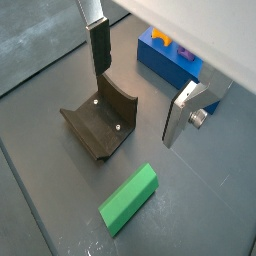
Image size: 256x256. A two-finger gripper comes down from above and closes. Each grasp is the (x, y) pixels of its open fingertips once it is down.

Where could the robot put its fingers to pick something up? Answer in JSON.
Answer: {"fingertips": [[118, 180], [141, 219]]}

